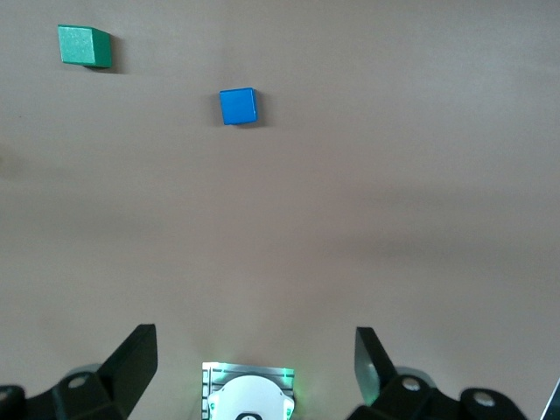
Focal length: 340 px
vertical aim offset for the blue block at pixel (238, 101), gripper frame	Up 0.183 m
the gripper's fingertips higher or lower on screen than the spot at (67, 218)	Lower
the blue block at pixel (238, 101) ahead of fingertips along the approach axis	0.364 m
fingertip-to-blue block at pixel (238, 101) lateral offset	Left 0.051 m
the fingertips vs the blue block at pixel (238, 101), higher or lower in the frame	Lower
